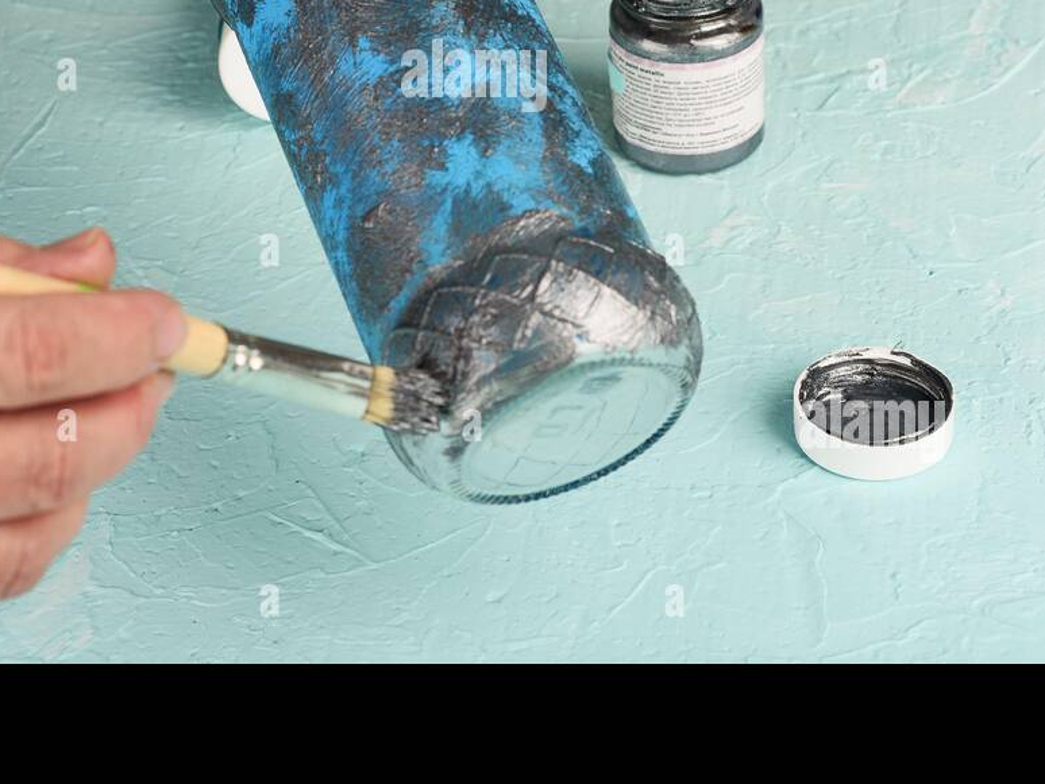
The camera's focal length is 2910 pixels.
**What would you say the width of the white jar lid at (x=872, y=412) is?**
roughly 38 mm

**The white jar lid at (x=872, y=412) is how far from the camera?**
roughly 683 mm

